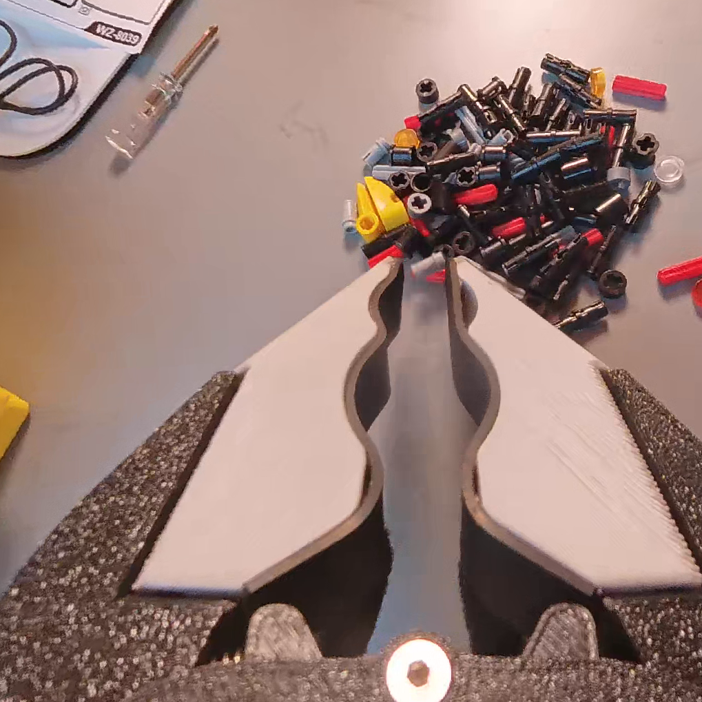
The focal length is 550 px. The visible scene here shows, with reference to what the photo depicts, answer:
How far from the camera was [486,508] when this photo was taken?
72 mm

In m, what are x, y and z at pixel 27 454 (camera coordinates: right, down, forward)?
(-0.102, 0.032, 0.203)

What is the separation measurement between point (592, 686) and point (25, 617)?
5.9cm

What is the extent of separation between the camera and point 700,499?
0.069m

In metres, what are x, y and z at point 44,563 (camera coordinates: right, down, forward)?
(-0.036, 0.025, 0.075)

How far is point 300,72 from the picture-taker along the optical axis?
0.676 ft

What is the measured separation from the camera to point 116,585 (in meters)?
0.070

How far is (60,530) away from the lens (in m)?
0.085

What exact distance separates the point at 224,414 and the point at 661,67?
16.8cm

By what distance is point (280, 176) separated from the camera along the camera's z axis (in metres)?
0.197

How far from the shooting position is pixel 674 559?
0.206 feet

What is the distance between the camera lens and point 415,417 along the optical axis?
160 millimetres

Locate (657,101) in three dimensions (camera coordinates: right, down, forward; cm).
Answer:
(9.6, -7.8, 15.6)

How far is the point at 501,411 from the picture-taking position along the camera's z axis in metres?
0.085

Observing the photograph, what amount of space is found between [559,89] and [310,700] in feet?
0.578
